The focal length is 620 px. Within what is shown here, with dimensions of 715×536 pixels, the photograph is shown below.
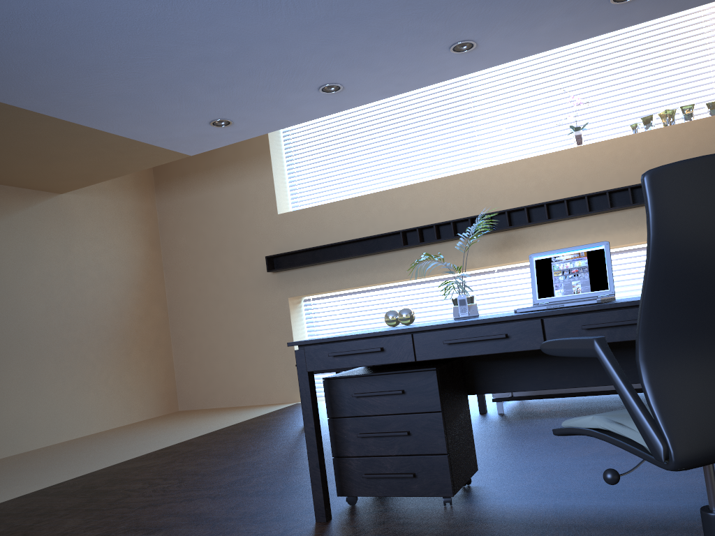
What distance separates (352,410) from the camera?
318cm

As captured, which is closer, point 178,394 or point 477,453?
point 477,453

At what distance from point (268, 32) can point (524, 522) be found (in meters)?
3.50

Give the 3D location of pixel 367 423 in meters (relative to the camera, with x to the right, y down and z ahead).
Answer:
(0.05, 0.71, 3.14)

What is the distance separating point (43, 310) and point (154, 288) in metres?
1.87

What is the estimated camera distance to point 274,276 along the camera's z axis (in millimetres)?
8402

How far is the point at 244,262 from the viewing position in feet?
28.3

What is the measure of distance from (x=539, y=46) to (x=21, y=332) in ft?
20.3

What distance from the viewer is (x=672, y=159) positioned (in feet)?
20.8

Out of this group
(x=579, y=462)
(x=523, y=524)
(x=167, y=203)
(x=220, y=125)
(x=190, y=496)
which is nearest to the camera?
(x=523, y=524)

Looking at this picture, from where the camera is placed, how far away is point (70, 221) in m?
7.85

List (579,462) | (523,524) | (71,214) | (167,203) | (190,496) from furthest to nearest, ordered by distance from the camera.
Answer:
(167,203) > (71,214) > (190,496) > (579,462) > (523,524)

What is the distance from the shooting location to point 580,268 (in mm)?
2966

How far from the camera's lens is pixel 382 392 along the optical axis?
3072mm

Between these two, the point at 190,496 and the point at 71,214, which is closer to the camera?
the point at 190,496

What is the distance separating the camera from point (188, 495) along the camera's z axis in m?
3.92

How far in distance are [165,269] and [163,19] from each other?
18.7 ft

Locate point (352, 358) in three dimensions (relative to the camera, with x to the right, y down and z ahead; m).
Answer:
(-0.02, 0.35, 2.93)

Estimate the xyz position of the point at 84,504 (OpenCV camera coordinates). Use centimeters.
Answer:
(-178, 144, 403)

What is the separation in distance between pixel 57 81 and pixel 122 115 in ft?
2.79

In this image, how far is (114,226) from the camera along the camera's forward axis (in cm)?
850

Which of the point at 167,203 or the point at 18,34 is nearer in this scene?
the point at 18,34

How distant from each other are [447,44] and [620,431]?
4016 mm
